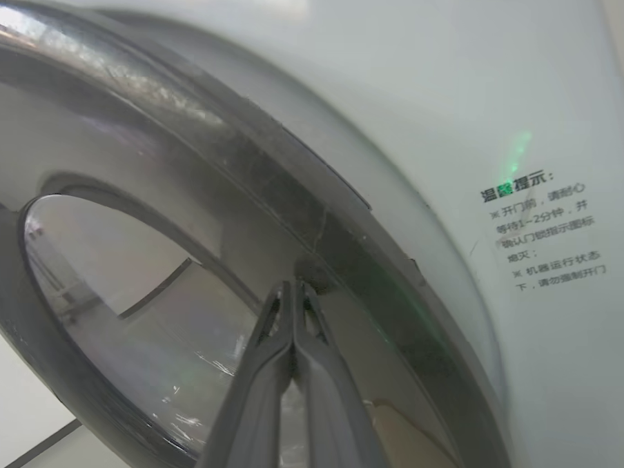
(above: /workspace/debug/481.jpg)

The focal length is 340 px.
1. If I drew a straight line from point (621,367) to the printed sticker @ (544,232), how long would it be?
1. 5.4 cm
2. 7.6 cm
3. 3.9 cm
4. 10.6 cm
1. 5.4 cm
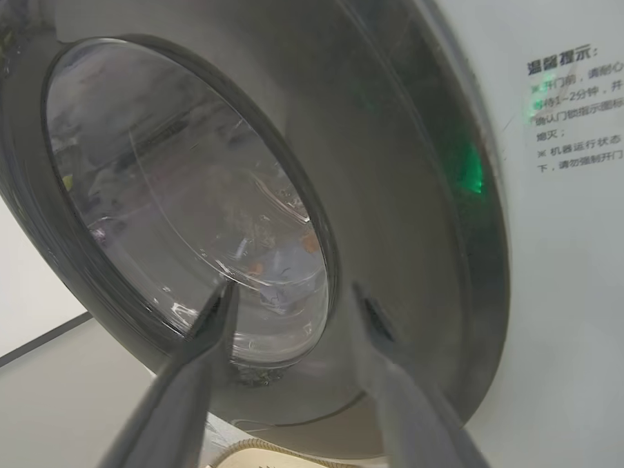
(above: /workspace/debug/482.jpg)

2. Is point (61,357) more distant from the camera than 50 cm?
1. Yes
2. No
1. Yes
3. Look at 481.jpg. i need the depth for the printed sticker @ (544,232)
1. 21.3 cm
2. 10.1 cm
2. 10.1 cm
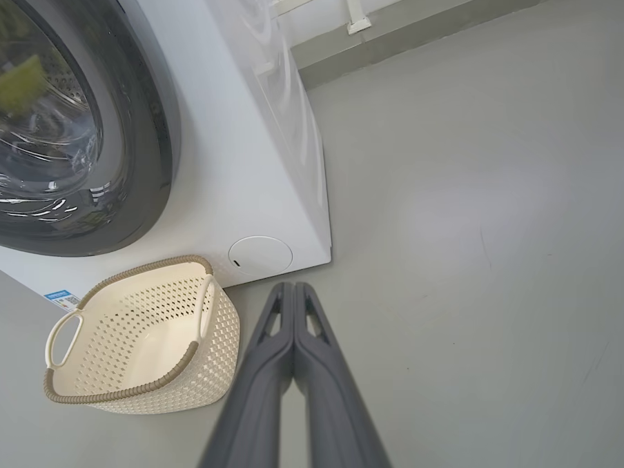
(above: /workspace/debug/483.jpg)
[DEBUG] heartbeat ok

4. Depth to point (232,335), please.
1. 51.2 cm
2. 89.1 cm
1. 51.2 cm
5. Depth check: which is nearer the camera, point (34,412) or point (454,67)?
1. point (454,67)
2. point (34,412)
2. point (34,412)
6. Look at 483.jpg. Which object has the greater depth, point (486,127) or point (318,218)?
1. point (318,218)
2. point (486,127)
2. point (486,127)
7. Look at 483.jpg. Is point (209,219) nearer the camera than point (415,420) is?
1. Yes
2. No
2. No
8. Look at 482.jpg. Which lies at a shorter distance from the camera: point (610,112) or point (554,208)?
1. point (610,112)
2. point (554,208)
1. point (610,112)
